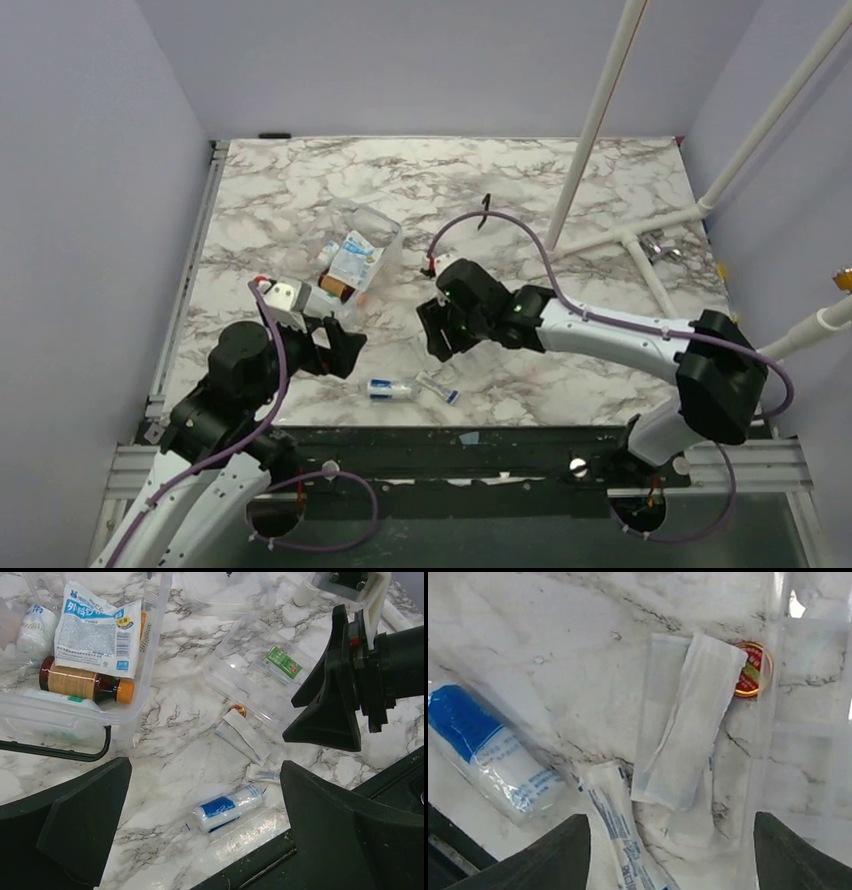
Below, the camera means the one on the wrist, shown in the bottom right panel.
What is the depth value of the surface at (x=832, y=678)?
Around 19.8 cm

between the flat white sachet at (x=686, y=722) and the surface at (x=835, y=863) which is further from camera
The flat white sachet at (x=686, y=722)

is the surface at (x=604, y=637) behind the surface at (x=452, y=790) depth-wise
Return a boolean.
False

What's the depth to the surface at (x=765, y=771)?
Around 21.4 cm

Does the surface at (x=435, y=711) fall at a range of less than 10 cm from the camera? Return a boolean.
False

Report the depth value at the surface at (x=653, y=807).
Around 23.4 cm

